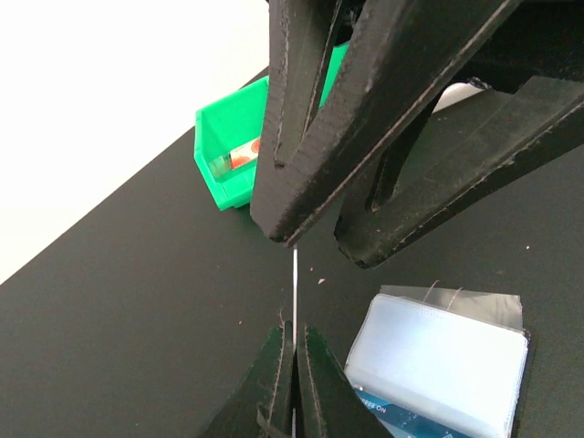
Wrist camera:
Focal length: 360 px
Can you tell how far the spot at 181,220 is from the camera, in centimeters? The depth is 47cm.
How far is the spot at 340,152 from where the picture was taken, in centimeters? Somewhere near 6cm.
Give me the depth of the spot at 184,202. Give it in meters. It's about 0.50m away.
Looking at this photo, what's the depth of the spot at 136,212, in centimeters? The spot at 136,212 sits about 54cm away.
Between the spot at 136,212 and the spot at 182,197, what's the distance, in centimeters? My estimate is 8cm.
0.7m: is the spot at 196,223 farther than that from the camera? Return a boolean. false
